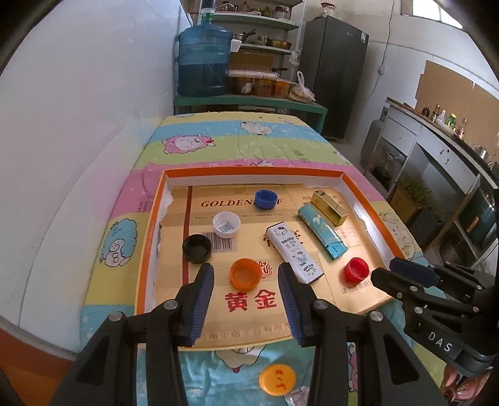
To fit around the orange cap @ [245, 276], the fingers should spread 3.0 centimetres.
